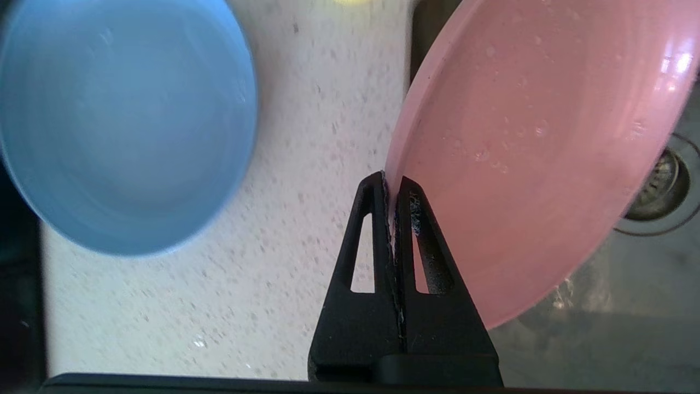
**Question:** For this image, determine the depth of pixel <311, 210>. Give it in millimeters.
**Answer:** It's about 241 millimeters away.

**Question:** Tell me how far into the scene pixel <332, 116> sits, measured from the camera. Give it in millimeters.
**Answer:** Approximately 237 millimeters.

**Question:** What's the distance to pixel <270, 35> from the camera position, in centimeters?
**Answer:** It's roughly 24.4 centimeters from the lens.

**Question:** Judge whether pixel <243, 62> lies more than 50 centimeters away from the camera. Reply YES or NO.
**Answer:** NO

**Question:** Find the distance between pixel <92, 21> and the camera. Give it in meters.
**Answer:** About 0.261 meters.

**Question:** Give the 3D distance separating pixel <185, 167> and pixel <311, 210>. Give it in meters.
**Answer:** That's roughly 0.097 meters.

